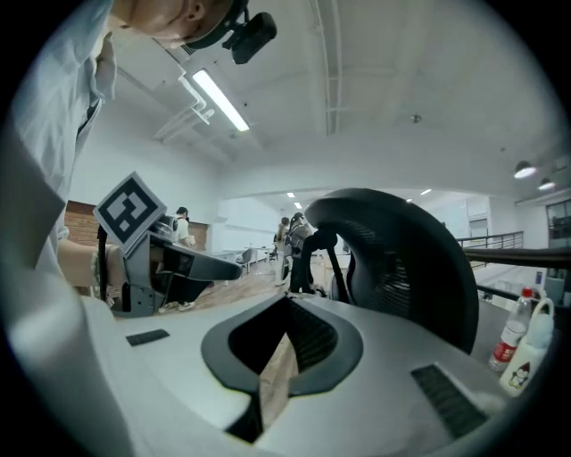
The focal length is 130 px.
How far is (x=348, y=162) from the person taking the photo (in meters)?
2.466

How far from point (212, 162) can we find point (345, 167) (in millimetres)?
3153

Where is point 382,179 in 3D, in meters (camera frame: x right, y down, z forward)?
(1.940, -0.946, 2.305)

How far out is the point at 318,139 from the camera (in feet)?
8.615

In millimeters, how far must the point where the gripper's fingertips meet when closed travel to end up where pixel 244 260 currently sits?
3650

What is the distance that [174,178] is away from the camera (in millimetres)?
2093

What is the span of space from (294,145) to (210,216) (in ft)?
8.573

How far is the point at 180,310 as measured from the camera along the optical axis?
1.464m

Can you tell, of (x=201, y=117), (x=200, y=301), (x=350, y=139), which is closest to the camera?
(x=201, y=117)

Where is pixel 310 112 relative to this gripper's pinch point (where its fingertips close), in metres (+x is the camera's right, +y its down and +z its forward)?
(0.461, -2.186, 1.929)

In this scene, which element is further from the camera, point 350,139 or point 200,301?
point 350,139

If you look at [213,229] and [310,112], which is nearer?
[310,112]

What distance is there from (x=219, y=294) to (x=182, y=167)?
104.38 inches

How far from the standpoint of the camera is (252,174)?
9.948 feet

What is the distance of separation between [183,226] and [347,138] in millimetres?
3467

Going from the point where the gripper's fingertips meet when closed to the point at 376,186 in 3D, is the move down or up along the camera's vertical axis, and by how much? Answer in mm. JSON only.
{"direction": "up", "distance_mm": 847}

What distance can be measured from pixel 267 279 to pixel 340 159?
3.297 metres

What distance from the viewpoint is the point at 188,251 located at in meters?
0.137

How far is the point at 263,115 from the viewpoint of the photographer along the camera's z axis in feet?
6.965

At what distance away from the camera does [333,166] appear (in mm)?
2549

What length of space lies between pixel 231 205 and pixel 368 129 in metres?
3.905

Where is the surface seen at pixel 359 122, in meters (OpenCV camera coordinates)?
(1.568, -2.244, 2.265)

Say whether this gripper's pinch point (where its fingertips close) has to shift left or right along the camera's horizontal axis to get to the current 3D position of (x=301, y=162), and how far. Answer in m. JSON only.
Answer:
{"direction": "right", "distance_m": 0.321}

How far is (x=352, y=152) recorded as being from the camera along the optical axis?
2.430m

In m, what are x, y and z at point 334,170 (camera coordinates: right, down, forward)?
(0.974, -1.157, 2.546)

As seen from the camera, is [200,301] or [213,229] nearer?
[200,301]

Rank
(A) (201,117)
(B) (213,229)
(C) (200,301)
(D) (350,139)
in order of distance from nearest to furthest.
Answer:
(A) (201,117) < (C) (200,301) < (D) (350,139) < (B) (213,229)
